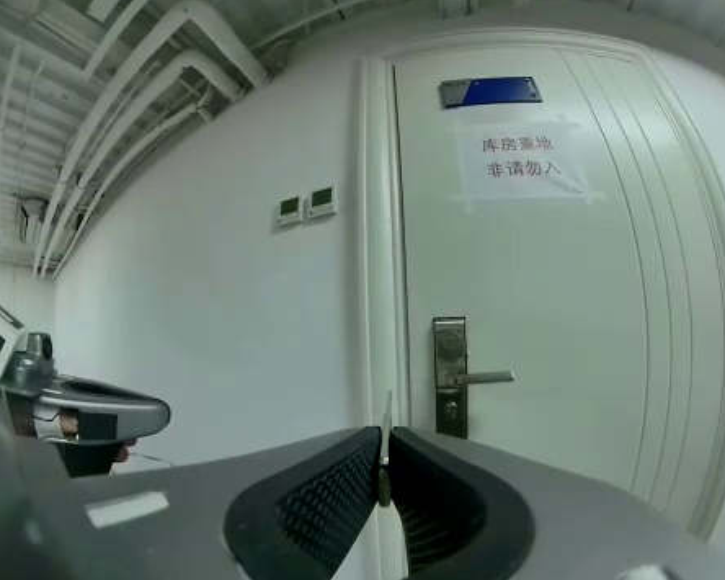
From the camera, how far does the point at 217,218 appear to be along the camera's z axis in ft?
2.796

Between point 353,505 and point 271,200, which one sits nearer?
point 353,505

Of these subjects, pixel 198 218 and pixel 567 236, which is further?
pixel 198 218

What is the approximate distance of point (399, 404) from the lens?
1.664 ft

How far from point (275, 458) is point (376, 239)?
0.546m

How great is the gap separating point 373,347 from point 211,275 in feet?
2.114

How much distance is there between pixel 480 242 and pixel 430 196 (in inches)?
6.44

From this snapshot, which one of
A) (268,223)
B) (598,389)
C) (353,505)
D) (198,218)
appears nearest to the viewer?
(353,505)

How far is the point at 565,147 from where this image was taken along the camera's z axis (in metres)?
0.451

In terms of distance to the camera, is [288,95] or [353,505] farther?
[288,95]

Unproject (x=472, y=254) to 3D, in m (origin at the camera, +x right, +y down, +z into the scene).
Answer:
(0.237, -0.081, 0.501)

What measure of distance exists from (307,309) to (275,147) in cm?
59.6

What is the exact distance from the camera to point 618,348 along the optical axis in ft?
1.144

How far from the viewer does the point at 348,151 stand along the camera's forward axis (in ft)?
2.223

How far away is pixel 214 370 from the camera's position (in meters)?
0.745

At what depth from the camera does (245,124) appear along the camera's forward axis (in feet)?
2.997

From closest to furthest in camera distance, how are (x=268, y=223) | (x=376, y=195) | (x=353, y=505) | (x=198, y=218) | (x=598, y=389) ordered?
(x=353, y=505) < (x=598, y=389) < (x=376, y=195) < (x=268, y=223) < (x=198, y=218)

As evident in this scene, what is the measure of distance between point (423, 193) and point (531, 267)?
0.299m

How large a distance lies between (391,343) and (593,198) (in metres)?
0.585

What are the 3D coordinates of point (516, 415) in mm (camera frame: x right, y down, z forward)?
(316, 257, 409)

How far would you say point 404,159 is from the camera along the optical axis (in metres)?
0.601

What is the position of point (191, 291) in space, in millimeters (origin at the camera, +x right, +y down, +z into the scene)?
(-642, -4, 849)

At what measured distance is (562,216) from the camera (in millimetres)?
438
